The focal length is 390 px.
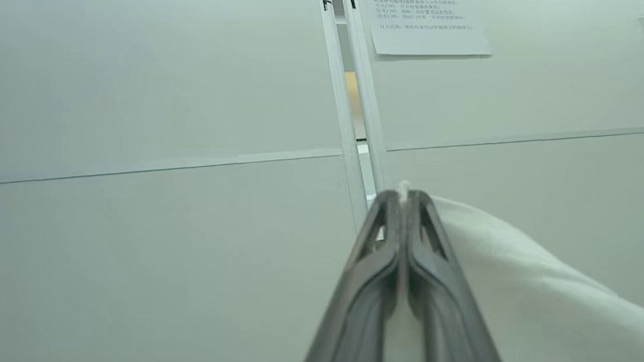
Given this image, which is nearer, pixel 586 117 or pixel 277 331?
pixel 277 331

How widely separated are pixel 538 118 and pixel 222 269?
0.627 m

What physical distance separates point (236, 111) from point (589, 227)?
2.130ft

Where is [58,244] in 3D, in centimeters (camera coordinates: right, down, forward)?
(-35.8, 8.8, 58.9)

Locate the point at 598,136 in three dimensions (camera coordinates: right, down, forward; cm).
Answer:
(55.2, -9.1, 69.1)

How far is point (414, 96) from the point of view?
69.7 centimetres

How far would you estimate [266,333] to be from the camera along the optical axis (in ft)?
1.799

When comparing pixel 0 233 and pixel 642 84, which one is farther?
pixel 642 84

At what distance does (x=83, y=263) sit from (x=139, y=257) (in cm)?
7.2

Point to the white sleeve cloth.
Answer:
[596, 352]

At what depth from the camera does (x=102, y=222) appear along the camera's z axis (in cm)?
60.2

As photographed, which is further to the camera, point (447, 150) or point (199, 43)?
point (199, 43)

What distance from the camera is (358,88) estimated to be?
2.286 ft

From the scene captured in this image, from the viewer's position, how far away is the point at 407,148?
0.658 metres

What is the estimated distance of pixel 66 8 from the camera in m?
0.729

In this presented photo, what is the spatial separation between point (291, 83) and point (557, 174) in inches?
20.29

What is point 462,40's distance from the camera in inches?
29.58

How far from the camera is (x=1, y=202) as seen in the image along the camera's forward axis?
1.992 feet

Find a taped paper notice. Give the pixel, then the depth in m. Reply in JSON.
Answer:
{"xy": [426, 20], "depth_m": 0.764}
